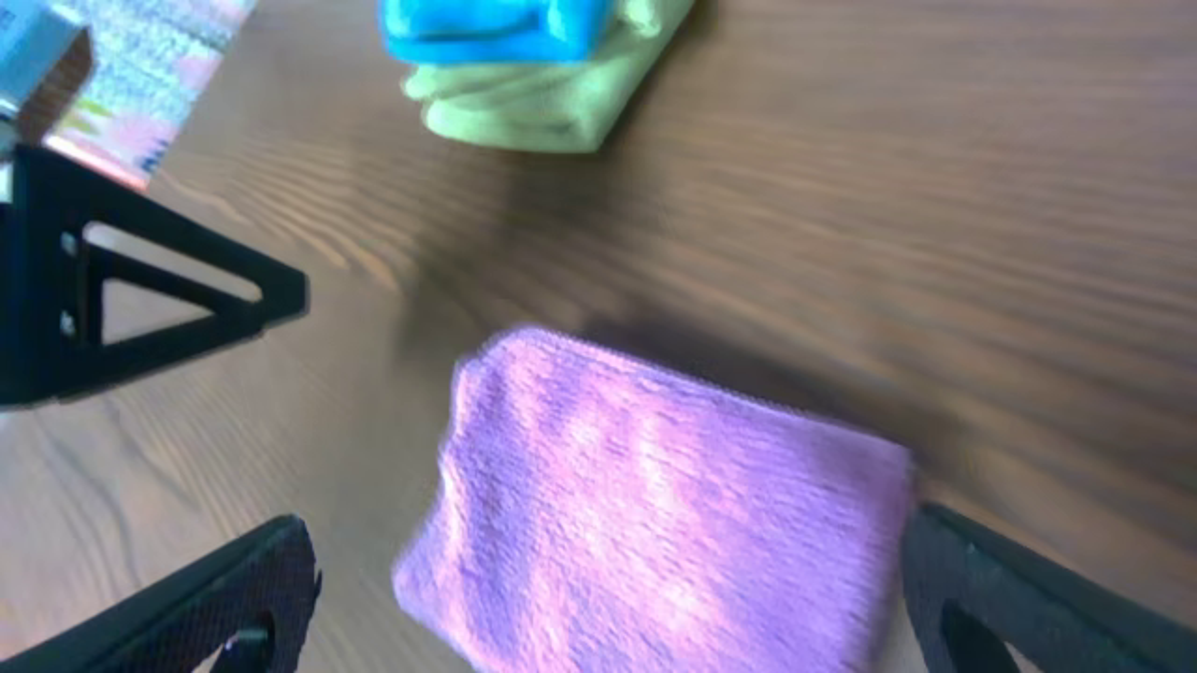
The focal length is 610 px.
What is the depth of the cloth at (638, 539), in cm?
19.1
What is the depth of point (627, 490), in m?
0.19
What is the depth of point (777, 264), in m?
0.24
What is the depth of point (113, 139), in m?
0.82
